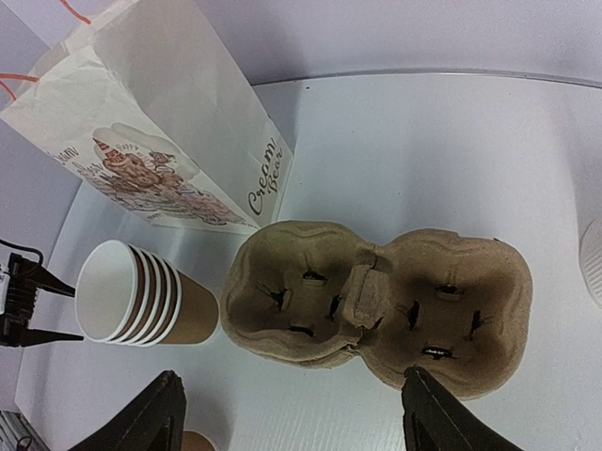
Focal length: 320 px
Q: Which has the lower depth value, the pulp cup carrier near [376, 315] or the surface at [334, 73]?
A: pulp cup carrier near [376, 315]
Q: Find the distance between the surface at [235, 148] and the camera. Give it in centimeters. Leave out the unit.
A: 29
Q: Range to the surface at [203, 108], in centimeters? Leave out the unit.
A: 24
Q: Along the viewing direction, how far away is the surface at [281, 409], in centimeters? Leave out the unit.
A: 28
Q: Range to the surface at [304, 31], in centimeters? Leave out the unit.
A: 39
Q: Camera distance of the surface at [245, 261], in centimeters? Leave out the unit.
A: 25
